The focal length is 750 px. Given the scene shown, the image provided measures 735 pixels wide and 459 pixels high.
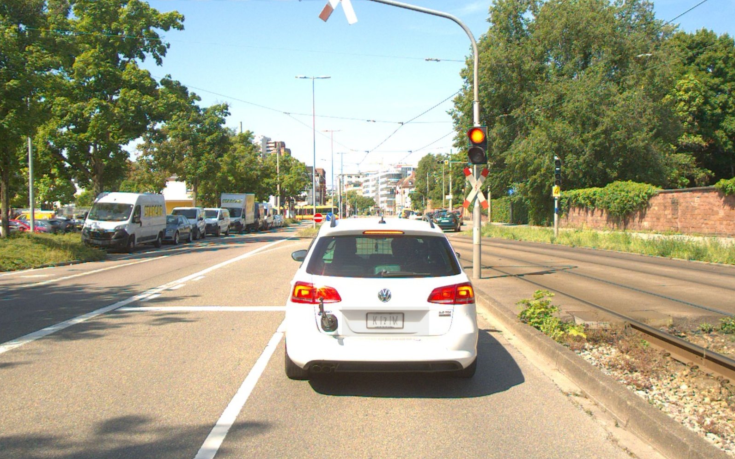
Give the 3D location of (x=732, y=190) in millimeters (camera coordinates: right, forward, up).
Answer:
(14226, 28866, 1433)

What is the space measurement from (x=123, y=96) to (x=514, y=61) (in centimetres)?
3279

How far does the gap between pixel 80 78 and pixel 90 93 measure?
284 centimetres

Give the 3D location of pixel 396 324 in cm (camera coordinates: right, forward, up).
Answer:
(24, 624, -75)

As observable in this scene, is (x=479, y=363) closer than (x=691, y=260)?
Yes

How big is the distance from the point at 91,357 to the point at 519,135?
52.7m

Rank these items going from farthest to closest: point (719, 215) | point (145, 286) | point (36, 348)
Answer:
point (719, 215) → point (145, 286) → point (36, 348)

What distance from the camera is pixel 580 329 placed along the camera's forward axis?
892 cm

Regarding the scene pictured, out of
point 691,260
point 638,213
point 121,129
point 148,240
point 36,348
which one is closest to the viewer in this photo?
point 36,348

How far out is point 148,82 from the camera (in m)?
33.8

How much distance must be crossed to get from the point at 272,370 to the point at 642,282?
9525 mm

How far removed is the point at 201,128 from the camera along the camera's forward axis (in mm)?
57393

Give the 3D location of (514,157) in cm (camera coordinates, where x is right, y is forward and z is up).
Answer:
(1082, 5466, 505)

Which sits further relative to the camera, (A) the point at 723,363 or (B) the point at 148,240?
(B) the point at 148,240

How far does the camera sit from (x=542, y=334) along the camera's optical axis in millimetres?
8588

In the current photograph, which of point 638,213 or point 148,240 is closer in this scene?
point 148,240

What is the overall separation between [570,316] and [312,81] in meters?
42.4

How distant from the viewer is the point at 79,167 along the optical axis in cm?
3717

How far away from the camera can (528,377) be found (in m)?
7.11

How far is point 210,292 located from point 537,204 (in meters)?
44.6

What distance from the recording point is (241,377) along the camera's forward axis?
705cm

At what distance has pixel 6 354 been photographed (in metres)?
8.29

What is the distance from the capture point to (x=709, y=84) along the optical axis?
78697mm
